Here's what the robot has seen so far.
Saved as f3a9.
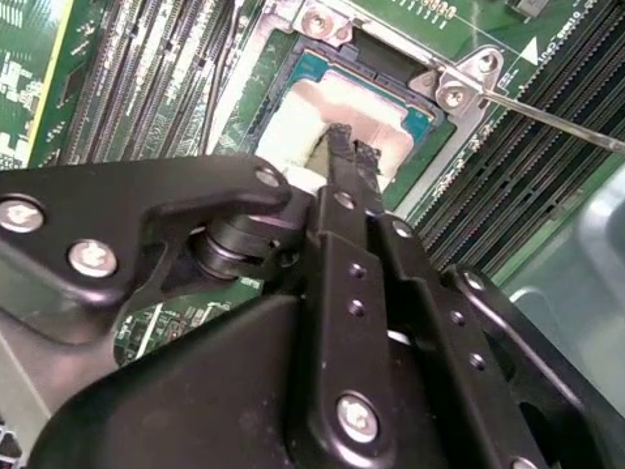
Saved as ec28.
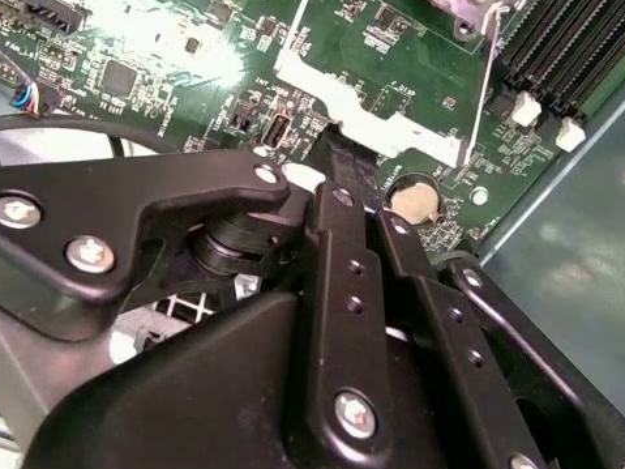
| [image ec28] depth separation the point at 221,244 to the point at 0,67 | 7cm |
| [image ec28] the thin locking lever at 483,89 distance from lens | 18cm |
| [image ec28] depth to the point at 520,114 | 17cm |
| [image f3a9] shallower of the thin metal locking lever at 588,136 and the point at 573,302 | the thin metal locking lever at 588,136 |
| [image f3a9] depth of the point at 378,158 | 16cm |
